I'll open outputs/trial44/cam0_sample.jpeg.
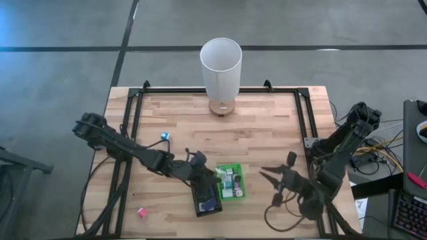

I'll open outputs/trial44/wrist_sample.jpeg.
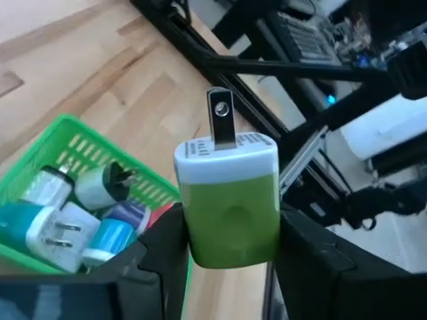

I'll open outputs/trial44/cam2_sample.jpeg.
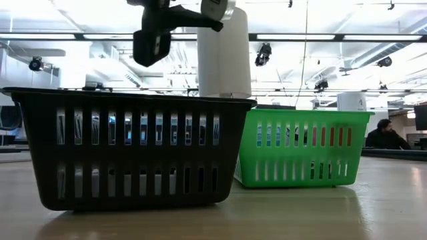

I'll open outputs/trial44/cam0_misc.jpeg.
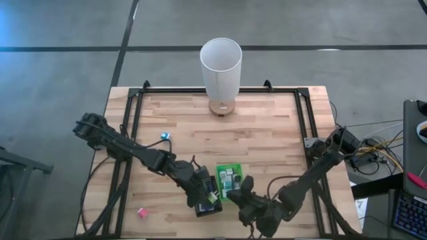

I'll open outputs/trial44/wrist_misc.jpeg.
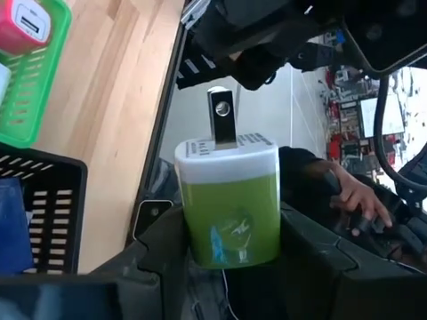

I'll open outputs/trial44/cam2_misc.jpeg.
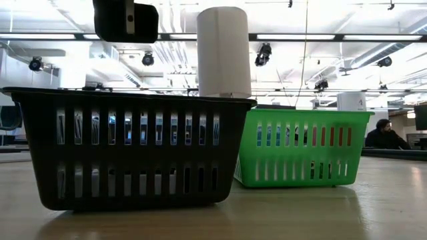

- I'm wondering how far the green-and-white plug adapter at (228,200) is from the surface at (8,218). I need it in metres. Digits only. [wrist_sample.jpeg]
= 0.164
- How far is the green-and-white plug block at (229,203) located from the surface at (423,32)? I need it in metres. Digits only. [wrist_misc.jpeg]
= 0.145
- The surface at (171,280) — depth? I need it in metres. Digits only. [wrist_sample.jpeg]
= 0.068
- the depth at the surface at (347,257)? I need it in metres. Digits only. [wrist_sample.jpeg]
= 0.065
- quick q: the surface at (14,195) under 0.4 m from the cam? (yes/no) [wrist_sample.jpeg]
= Yes
